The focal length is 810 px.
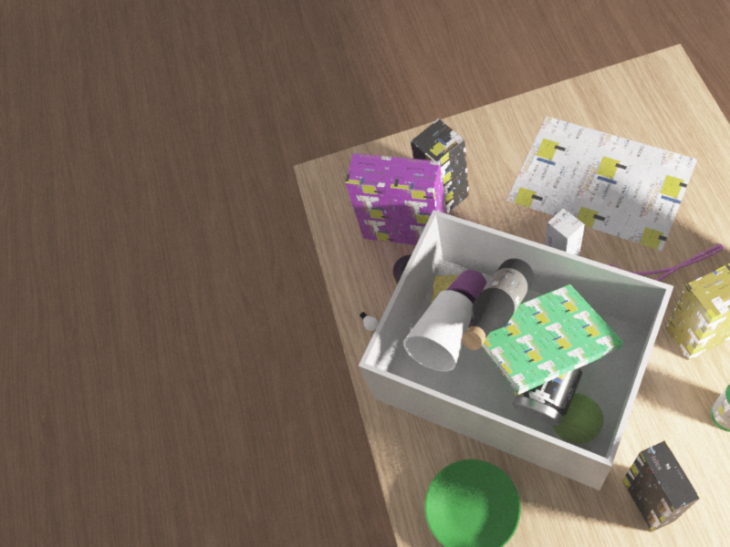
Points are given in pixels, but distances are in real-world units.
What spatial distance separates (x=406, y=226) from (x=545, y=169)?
0.311 m

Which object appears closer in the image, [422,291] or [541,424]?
[541,424]

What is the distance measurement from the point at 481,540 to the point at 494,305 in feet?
1.253

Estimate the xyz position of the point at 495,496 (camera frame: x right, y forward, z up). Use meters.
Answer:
(0.211, 1.300, -0.360)

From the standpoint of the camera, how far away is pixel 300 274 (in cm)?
253.8

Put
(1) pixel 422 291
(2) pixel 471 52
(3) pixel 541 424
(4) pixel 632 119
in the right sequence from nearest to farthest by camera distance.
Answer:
(3) pixel 541 424, (1) pixel 422 291, (4) pixel 632 119, (2) pixel 471 52

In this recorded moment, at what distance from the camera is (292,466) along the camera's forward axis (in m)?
2.271

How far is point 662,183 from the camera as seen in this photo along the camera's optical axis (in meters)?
1.506

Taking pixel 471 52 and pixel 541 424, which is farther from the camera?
pixel 471 52

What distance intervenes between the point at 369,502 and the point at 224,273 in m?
0.868

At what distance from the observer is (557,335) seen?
4.070 feet

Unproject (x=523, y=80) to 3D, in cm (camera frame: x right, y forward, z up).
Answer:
(53.8, 273.5, 65.5)

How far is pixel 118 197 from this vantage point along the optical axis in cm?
278.6

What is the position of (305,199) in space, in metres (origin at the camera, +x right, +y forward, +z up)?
(-0.120, 1.616, 0.149)

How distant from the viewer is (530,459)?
4.282ft

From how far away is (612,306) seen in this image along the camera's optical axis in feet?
4.488

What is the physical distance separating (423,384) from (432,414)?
0.285ft

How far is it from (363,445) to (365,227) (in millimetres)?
948

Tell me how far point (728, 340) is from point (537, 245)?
373 mm

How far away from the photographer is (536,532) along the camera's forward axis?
1.271 metres

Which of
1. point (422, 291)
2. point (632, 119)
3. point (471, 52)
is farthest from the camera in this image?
point (471, 52)

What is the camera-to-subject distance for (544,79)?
2723 millimetres
